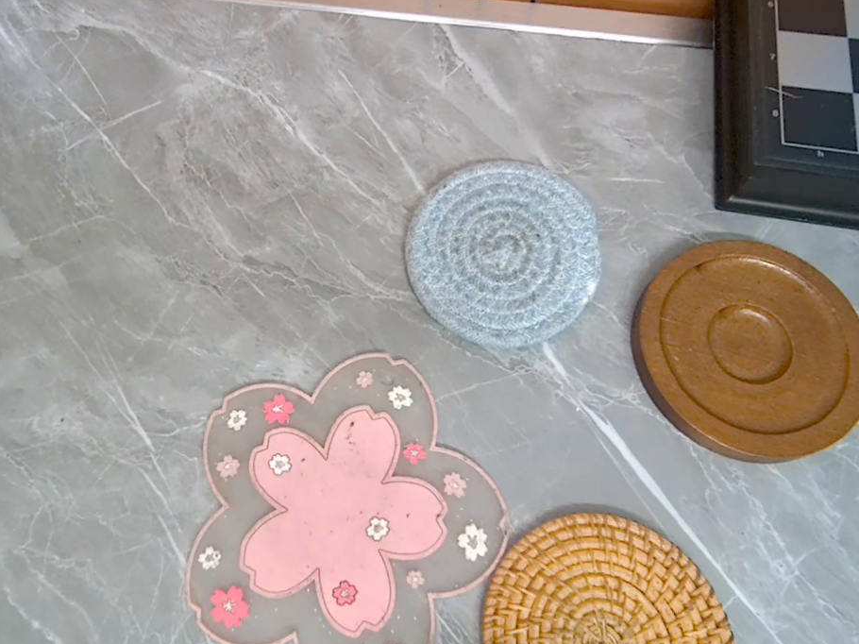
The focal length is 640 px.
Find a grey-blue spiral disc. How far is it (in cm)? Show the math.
Position in the image: (502, 243)
Endpoints: (417, 210), (590, 297)
Size in the image = sqrt((590 - 417)^2 + (297 - 210)^2) = 194 px
Physical size ≈ 10.3 cm
Distance = focal length * physical size / size in the image = 640 * 10.3 / 194 = 34.0 cm
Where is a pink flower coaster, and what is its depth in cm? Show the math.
Position in the image: (357, 522)
Endpoints: (204, 449), (478, 582)
Size in the image = sqrt((478 - 204)^2 + (582 - 449)^2) = 305 px
Physical size ≈ 14.7 cm
Distance = focal length * physical size / size in the image = 640 * 14.7 / 305 = 30.8 cm
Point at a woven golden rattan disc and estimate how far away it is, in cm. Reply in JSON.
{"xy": [602, 617], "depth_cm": 28.4}
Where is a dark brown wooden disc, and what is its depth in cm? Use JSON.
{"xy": [748, 333], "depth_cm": 32.4}
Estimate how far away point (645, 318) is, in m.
0.325
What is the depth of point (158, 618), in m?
0.300
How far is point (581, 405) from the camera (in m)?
0.323
